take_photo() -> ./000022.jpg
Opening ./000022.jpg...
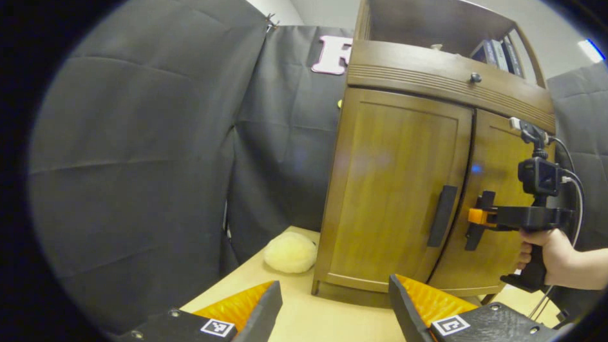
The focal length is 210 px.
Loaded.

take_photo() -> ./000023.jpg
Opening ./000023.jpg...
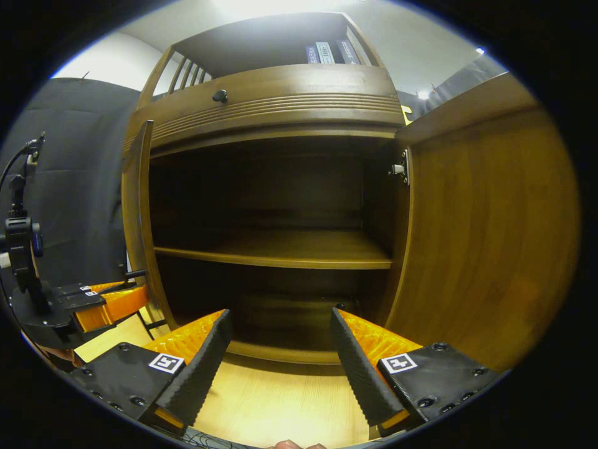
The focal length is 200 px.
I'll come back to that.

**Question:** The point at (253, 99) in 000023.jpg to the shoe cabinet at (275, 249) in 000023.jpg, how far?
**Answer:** 300 millimeters

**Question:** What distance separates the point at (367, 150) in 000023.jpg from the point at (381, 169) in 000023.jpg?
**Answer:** 73 millimeters

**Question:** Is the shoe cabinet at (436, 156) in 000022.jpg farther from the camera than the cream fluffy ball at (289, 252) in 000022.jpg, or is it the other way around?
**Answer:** the cream fluffy ball

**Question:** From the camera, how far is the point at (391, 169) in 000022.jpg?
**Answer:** 400 millimeters

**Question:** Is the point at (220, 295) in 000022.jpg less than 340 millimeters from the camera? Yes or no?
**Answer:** no

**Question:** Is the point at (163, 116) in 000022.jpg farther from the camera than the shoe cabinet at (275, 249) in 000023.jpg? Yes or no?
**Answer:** yes

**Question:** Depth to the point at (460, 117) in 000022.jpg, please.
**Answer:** 336 millimeters

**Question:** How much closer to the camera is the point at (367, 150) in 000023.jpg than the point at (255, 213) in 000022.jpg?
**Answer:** 602 millimeters

